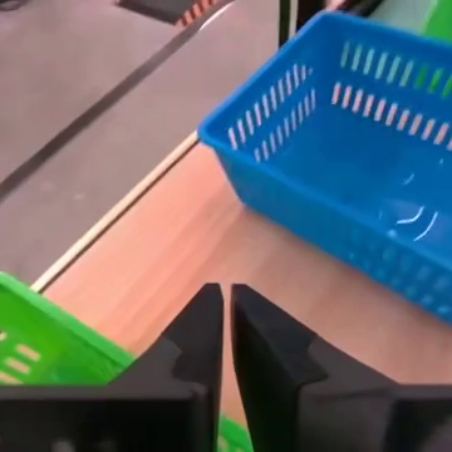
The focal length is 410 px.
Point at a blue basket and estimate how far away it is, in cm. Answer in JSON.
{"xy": [396, 139], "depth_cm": 24.1}
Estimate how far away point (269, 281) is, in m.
0.21
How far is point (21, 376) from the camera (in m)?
0.19
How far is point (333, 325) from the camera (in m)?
0.19
